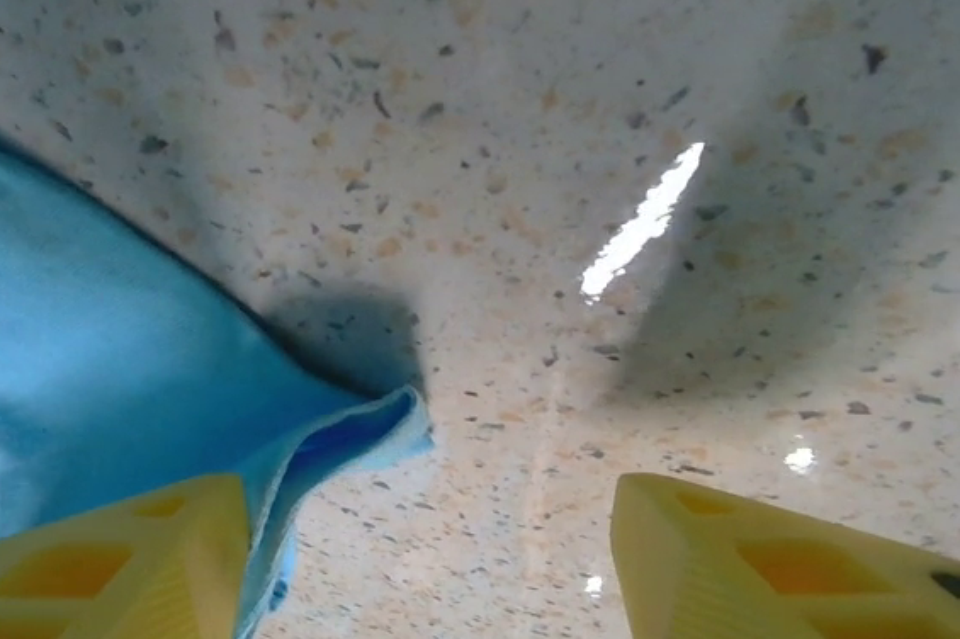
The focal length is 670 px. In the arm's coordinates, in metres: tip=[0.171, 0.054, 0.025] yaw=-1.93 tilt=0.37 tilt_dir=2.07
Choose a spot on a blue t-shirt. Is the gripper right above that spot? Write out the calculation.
Blue t-shirt: at (366, 430)
Where the gripper would land: (457, 396)
Offset right in the image ≈ -0.014 m
Offset up in the image ≈ -0.003 m
Image right, in the arm's axes = (cos(yaw), sin(yaw)) = (cos(-1.93), sin(-1.93)) = (-0.352, -0.936)
Image up, in the arm's axes = (-sin(yaw), cos(yaw)) = (0.936, -0.352)
Move = offset right · image right + offset up · image up = -0.014 · (-0.352, -0.936) + (-0.003) · (0.936, -0.352) = (0.002, 0.014) m
New position = tip + move = (0.171, 0.054) + (0.002, 0.014) = (0.173, 0.068) m
Distance to move = √(0.002² + 0.014²) = 0.014 m
Lined up (within 0.02 m)? 0.014 < 0.02, so yes
